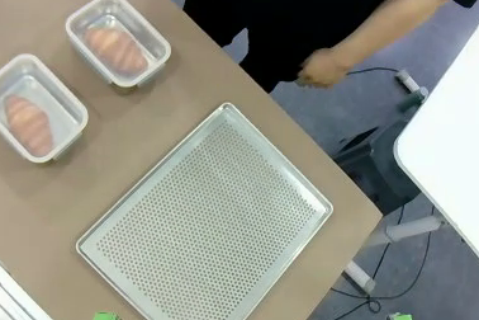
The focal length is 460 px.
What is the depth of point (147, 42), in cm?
84.4
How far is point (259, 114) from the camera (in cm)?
91.6
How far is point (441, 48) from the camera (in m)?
2.401
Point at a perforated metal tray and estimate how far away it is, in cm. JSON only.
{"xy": [205, 230], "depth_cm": 82.7}
